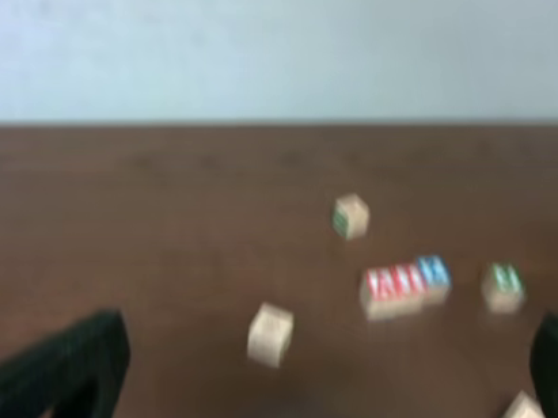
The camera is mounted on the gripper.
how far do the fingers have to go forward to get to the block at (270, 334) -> Approximately 20.5 cm.
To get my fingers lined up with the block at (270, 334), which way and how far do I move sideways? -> Left 4.6 cm.
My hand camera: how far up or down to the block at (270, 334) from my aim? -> Down 21.2 cm.
